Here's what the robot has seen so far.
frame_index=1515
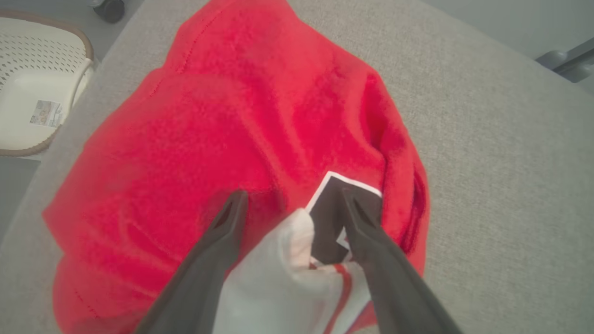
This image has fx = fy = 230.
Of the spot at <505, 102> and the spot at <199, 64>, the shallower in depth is the spot at <199, 64>.
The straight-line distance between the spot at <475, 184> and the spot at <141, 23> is 26.4cm.
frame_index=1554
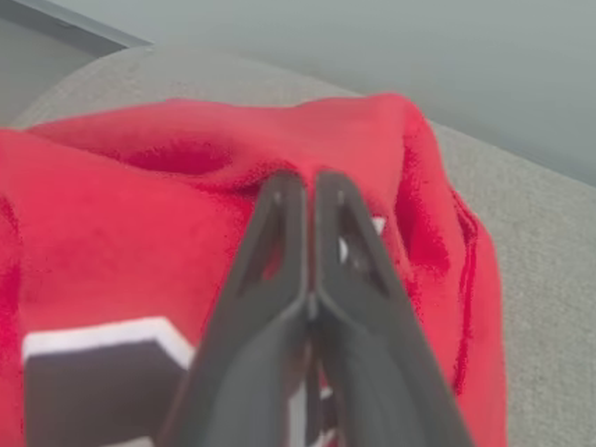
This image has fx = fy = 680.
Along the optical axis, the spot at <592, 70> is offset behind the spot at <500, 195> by 23.0cm.
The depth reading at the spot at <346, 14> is 61.8cm.
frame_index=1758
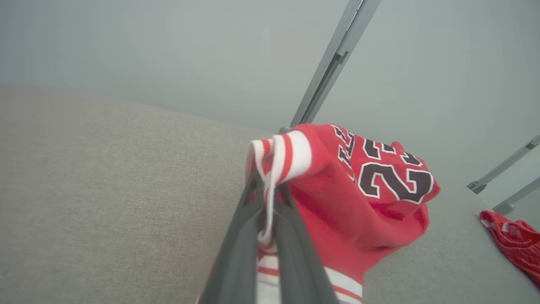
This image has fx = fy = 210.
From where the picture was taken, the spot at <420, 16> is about 49.8cm away.
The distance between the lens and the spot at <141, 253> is 16.0cm.
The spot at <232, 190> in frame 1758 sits 23.5cm from the camera.
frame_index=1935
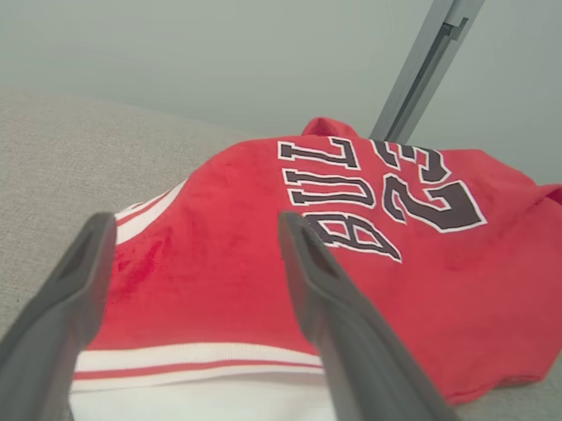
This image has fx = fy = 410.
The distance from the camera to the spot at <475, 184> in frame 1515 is 16.4cm.
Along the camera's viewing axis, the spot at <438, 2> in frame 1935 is 64.2cm out.
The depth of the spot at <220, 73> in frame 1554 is 38.0cm.
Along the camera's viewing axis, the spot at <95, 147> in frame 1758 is 22.2cm out.
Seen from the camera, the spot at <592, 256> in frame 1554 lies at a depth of 33.0cm.
